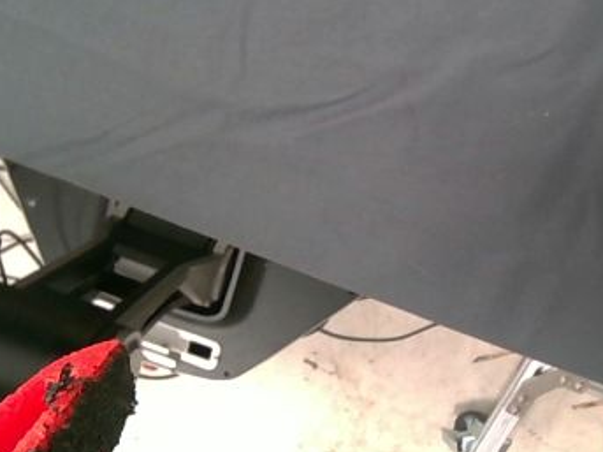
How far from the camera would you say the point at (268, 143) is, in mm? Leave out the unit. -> 309
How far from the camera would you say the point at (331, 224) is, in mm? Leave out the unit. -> 320
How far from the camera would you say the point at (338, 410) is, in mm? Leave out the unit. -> 1654
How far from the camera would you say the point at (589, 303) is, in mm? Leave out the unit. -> 307
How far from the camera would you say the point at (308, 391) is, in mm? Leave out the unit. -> 1648
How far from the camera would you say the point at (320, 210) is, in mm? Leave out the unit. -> 318
